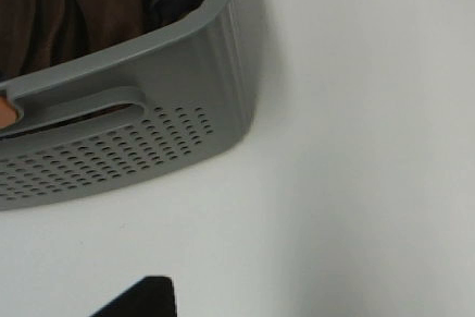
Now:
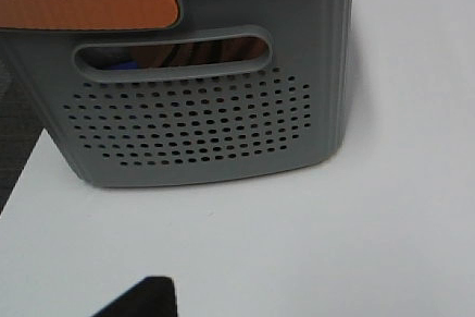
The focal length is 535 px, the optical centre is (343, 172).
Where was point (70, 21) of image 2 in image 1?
out of view
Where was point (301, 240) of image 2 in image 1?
[224, 242]
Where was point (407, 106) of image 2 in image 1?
[321, 54]
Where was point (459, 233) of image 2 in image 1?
[384, 212]
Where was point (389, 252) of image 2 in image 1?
[316, 243]
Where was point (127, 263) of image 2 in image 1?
[43, 294]
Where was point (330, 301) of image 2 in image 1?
[262, 306]
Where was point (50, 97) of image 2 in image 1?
out of view
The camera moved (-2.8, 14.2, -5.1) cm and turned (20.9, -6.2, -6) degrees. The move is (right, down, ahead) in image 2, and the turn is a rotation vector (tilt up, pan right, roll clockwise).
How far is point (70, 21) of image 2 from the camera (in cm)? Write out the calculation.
Same point in image 1: out of view, so can't triangulate
Estimated depth ≈ 30.5 cm
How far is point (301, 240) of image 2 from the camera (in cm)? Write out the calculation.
Same point in image 1: (224, 242)
Lens distortion: small
Without the rotation = (224, 242) rotated by (-20.9, 6.2, 6) degrees = (255, 445)
Parallax in y = 445 − 240 = 205 px
Pixels from centre = 445 − 172 = 273 px
Depth = (focal length × move down − pixels from centre × move ahead) ÷ parallax = (535 × 14.2 − 273 × (-5.1)) ÷ 205 = (7597 − (-1392.3)) ÷ 205 = 8989.3 ÷ 205 = 43.9 cm
